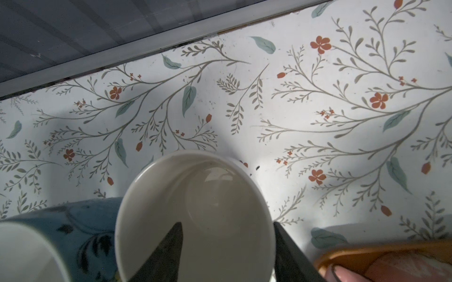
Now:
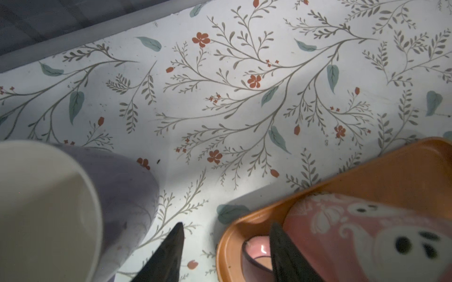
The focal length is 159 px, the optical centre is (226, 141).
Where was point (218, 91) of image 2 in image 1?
[332, 106]
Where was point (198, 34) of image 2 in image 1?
[318, 38]
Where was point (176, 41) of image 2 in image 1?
[292, 45]
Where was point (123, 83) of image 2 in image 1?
[233, 83]
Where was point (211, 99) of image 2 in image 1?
[322, 114]
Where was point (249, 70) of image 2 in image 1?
[374, 86]
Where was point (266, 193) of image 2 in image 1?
[372, 230]
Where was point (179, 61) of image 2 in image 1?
[292, 67]
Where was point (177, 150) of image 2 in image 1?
[278, 161]
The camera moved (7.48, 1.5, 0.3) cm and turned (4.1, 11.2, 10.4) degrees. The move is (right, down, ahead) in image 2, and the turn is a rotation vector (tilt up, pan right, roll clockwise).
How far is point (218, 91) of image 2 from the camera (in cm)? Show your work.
Same point in image 1: (332, 106)
Lens distortion: small
Corrected for the turn = (332, 106) rotated by (-4.1, -11.2, -10.4) degrees = (285, 107)
Shift in x = 285 - 218 = 67 px
Pixels from centre = 285 - 226 = 59 px
Depth = (focal length * move right - pixels from centre * move ahead) / shift = (159 * 7.48 - 59 * 0.3) / 67 = (1189.32 - 17.7) / 67 = 1171.62 / 67 = 17.5 cm
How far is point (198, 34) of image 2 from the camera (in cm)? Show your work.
Same point in image 1: (318, 38)
Lens distortion: small, but non-square pixels can throw off triangulation
Depth by eye: about 18.2 cm
